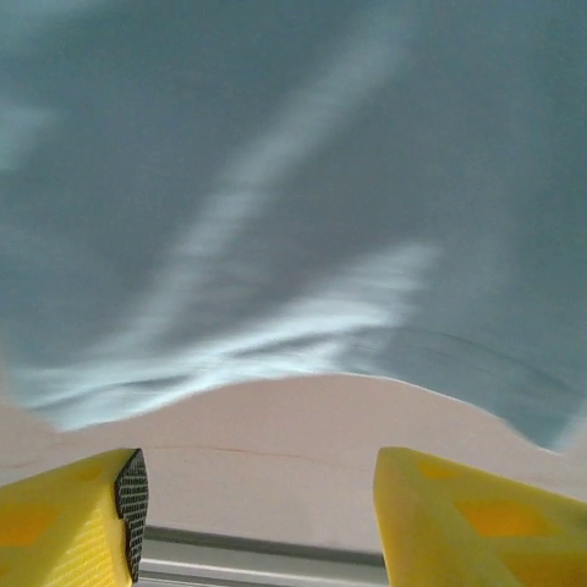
What is the Euclidean distance from the gripper fingertips to the t-shirt @ 263,220? Round it.
=> 7 cm
